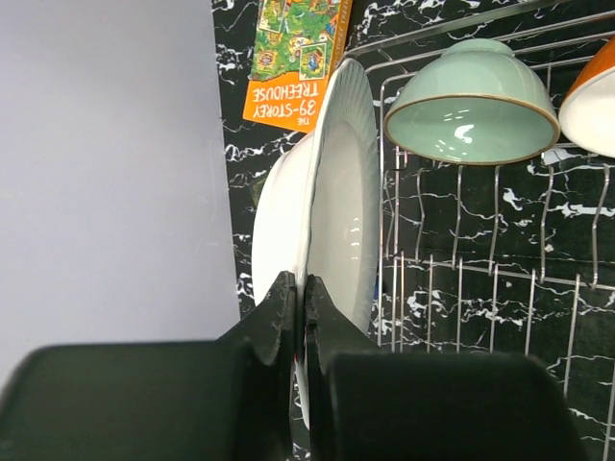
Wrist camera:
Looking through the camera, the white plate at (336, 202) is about 22.8cm away.
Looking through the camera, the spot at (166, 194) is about 52.6cm away.
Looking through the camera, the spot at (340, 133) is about 20.7cm away.
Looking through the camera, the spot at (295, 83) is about 45.6cm away.
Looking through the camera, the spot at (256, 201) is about 54.7cm away.
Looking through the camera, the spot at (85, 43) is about 43.5cm away.
